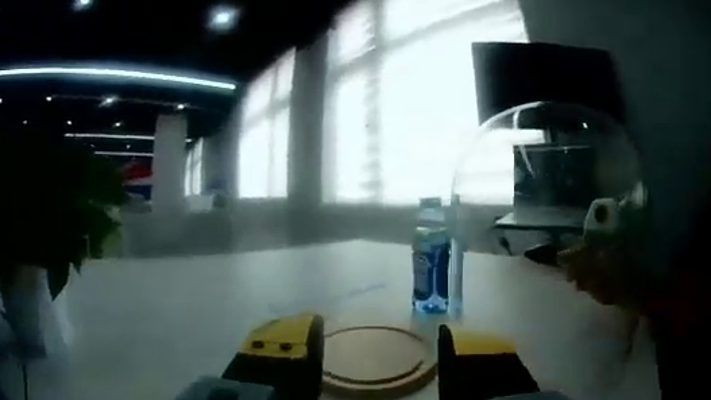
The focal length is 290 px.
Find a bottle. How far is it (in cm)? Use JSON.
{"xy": [432, 243], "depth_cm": 49.0}
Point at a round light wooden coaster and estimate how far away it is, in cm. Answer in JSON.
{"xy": [373, 364], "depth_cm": 29.8}
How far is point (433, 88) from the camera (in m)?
1.753
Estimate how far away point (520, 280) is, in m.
0.657
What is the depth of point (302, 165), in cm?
268.6
